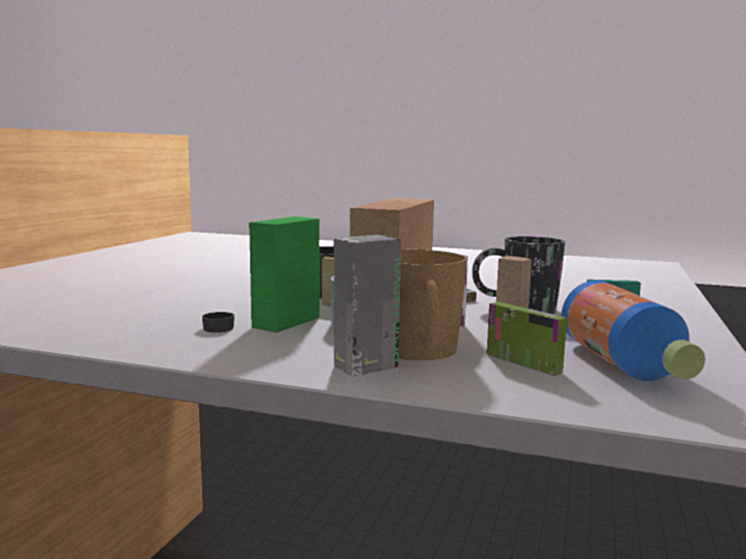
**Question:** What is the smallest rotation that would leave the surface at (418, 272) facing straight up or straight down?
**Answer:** 88°

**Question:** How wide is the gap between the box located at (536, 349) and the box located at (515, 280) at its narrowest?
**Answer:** 121 millimetres

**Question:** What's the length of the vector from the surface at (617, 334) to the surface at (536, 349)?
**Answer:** 73 millimetres

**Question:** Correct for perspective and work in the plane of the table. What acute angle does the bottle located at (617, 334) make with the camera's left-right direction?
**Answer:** 81°

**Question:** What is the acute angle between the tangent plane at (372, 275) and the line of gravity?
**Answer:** 0°

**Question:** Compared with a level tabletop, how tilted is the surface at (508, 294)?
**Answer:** 90°

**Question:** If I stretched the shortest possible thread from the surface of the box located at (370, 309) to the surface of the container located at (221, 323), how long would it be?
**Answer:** 167 millimetres

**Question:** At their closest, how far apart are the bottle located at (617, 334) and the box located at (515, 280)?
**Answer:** 85 millimetres

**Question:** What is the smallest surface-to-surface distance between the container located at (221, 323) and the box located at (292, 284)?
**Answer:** 18 millimetres

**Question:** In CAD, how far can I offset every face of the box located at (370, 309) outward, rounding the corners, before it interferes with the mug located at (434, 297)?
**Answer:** 5 millimetres

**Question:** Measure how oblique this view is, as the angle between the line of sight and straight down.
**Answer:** 79°

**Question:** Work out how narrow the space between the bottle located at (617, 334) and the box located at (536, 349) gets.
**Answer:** 35 millimetres

